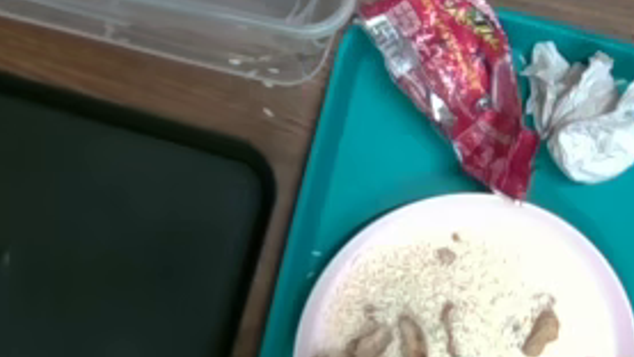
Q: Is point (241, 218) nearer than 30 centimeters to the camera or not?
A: No.
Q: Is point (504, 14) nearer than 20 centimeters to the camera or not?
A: No.
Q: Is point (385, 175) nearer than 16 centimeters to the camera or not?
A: No.
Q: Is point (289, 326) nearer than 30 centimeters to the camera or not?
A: No.
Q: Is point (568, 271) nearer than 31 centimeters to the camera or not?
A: No.
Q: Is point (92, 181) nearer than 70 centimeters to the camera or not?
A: Yes.
